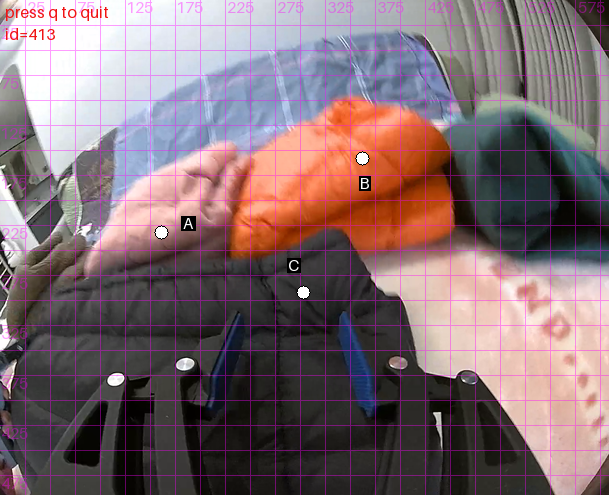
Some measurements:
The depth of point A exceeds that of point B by 3 centimetres.
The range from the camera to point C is 17 centimetres.
